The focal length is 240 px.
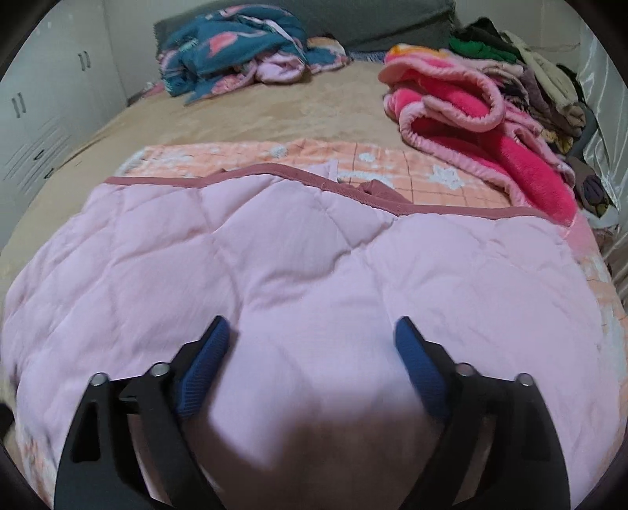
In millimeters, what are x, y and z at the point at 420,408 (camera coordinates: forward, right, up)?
(71, 41, -57)

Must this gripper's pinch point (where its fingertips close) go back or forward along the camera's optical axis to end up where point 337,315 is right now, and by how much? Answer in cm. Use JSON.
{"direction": "back", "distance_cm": 2.0}

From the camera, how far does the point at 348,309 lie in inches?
4.38

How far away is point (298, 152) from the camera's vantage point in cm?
32.1

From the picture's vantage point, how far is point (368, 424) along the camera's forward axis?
0.072 meters

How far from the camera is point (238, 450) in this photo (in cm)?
6.1

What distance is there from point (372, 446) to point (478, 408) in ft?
0.134

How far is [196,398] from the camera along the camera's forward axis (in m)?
0.067

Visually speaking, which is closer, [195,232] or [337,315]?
[337,315]

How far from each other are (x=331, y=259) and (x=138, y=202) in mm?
160

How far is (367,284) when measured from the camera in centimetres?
12.0

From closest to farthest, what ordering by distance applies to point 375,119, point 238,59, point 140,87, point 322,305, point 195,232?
point 322,305 → point 195,232 → point 375,119 → point 238,59 → point 140,87

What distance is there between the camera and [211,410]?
0.071 m

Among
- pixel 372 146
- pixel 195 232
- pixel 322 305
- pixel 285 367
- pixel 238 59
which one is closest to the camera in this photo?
pixel 285 367

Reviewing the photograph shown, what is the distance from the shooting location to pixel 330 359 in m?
0.095

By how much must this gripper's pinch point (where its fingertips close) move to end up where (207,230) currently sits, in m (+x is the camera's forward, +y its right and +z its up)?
(0.012, -0.068, 0.053)

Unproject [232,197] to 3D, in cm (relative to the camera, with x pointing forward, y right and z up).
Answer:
(15.0, -5.3, 3.9)

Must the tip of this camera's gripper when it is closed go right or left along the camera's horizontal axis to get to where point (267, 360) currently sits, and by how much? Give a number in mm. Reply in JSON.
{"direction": "left", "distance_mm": 20}

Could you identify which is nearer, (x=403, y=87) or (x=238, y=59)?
(x=403, y=87)

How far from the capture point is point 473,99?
273 mm

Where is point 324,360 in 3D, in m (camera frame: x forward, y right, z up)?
(0.095, 0.005, -0.044)

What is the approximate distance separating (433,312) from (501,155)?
14.86 inches

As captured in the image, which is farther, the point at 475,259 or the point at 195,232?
the point at 195,232

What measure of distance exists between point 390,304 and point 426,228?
58mm

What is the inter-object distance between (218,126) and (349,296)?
0.495 meters

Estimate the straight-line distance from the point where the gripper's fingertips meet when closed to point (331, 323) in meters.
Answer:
0.024

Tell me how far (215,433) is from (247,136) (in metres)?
0.435
